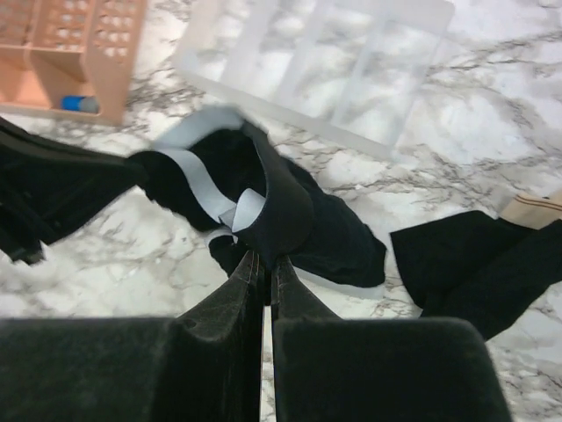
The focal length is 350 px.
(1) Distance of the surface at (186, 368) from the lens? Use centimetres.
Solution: Roughly 4.0cm.
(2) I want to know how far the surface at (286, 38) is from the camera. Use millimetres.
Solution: Roughly 453mm.
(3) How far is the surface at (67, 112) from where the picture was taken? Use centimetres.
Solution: Roughly 46.3cm.
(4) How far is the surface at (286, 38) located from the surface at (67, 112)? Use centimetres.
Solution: Roughly 31.3cm.
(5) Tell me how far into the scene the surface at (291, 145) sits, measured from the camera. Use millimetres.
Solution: Roughly 439mm.
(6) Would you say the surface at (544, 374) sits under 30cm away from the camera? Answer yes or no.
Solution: No.
